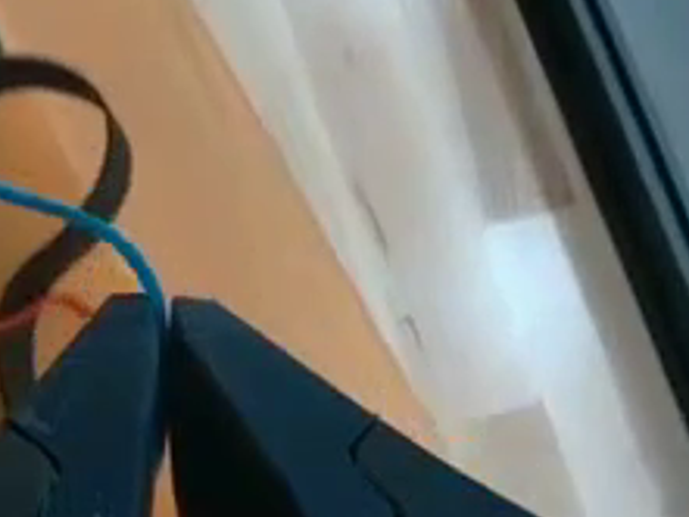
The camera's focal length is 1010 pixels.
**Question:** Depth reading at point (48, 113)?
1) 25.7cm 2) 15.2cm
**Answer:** 1)

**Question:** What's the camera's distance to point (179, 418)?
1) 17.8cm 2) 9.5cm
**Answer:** 2)

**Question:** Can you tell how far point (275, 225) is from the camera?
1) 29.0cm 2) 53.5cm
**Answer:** 1)

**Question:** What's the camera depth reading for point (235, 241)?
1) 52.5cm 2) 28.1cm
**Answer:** 2)

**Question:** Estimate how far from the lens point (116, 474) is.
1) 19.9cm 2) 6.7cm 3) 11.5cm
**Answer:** 2)

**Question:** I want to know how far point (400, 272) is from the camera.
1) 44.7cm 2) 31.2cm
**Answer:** 2)

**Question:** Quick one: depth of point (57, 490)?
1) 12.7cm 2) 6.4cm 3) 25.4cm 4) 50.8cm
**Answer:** 2)

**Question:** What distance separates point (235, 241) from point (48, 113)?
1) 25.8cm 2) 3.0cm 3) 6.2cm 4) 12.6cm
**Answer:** 3)

